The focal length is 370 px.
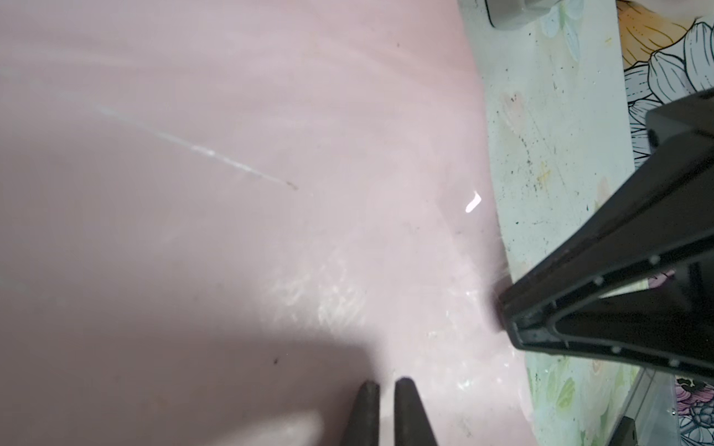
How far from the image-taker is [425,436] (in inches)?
2.99

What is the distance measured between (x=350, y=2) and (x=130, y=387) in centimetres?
8.0

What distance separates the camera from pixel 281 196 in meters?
0.08

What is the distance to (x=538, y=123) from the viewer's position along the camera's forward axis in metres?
0.30

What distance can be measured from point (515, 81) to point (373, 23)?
0.769 ft

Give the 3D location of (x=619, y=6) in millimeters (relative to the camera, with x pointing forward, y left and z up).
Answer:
(472, -369, 284)

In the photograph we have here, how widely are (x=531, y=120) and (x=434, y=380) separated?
24.9cm

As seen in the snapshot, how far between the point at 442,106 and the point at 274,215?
0.06m

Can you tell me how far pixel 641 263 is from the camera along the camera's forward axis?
0.10 m

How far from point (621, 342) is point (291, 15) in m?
0.13

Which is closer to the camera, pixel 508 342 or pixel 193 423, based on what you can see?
pixel 193 423

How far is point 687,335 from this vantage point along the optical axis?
11.0 centimetres

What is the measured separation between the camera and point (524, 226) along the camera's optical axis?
28.7 centimetres

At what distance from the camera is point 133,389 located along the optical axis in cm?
6.6

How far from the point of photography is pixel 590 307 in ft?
0.40

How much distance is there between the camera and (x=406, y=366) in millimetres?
106

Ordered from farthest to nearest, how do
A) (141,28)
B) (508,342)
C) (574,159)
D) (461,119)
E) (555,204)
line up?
1. (574,159)
2. (555,204)
3. (508,342)
4. (461,119)
5. (141,28)

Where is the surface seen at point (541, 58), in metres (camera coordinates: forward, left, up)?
(0.302, -0.160, 0.134)

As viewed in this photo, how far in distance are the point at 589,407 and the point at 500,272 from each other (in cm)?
33.4

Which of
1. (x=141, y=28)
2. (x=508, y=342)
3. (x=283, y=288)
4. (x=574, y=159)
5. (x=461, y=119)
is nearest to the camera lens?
(x=141, y=28)

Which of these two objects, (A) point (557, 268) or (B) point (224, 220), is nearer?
(B) point (224, 220)

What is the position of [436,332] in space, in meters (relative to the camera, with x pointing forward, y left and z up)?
(0.112, -0.024, -0.030)

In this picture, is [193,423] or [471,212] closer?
[193,423]
